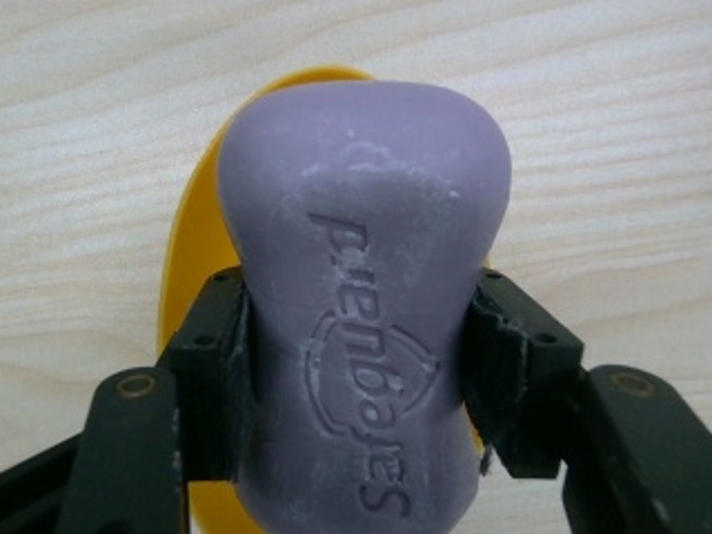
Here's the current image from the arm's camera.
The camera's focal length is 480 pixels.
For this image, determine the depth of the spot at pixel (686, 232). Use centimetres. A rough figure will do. Approximately 18 cm
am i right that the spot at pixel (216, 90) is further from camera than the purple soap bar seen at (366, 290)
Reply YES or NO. YES
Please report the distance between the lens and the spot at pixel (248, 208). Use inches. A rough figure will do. Approximately 3 in
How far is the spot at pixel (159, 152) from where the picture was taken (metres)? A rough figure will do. Approximately 0.16 m
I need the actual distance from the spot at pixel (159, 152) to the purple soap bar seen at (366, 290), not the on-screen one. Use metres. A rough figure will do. Approximately 0.12 m
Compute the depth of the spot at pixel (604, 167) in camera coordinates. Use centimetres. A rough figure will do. Approximately 18 cm
